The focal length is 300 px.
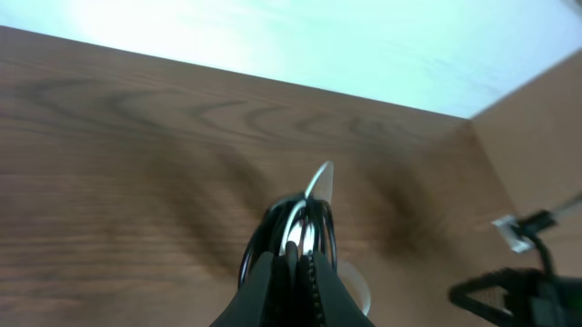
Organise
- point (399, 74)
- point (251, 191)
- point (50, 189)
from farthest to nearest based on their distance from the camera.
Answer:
point (399, 74) → point (251, 191) → point (50, 189)

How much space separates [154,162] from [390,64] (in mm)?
497

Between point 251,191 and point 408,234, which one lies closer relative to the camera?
point 251,191

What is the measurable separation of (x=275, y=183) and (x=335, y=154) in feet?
0.506

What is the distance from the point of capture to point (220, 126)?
0.470 meters

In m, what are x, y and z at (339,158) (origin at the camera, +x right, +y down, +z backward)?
(0.090, -0.011, -0.573)

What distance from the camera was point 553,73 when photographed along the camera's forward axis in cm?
77.5

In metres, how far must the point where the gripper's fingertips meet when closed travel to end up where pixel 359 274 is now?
0.420

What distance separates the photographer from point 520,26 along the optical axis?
606 millimetres

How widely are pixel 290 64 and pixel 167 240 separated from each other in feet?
1.219

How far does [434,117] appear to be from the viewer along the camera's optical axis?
33.51 inches

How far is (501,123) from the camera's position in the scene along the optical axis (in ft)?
2.880

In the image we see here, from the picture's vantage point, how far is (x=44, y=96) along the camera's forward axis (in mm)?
360

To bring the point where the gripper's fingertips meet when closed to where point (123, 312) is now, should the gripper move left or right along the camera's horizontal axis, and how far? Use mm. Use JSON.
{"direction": "left", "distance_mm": 176}

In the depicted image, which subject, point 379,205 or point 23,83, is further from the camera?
point 379,205

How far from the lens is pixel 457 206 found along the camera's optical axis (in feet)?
2.306

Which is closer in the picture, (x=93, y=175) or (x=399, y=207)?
(x=93, y=175)

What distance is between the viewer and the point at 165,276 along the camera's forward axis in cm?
33.8

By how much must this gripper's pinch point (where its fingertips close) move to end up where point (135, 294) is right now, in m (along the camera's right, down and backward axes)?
(-0.170, 0.108, -0.221)

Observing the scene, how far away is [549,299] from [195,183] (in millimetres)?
420

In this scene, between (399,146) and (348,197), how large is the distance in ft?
0.779

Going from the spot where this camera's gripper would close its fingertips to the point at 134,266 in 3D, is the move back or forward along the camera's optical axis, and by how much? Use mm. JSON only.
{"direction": "forward", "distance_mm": 232}

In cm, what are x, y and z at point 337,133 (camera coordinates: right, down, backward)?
(9.1, -6.3, -60.6)

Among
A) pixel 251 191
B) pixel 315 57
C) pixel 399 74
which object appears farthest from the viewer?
pixel 399 74

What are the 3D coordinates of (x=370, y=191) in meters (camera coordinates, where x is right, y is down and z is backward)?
(0.150, 0.053, -0.576)

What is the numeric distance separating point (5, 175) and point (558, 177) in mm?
1094

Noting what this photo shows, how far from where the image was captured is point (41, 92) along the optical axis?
14.20 inches
